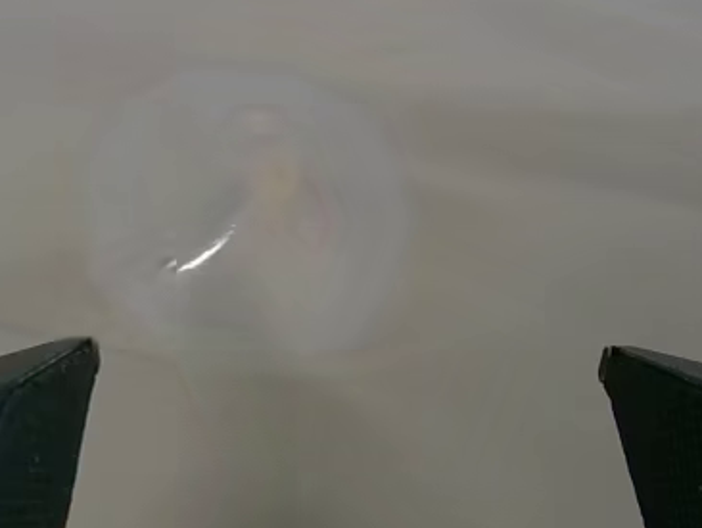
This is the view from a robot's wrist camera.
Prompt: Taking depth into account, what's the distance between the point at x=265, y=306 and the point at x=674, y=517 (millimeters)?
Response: 98

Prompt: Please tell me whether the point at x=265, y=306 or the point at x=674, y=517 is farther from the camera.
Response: point at x=265, y=306

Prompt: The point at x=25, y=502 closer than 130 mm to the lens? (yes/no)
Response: Yes.

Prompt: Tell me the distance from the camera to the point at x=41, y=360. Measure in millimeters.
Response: 81

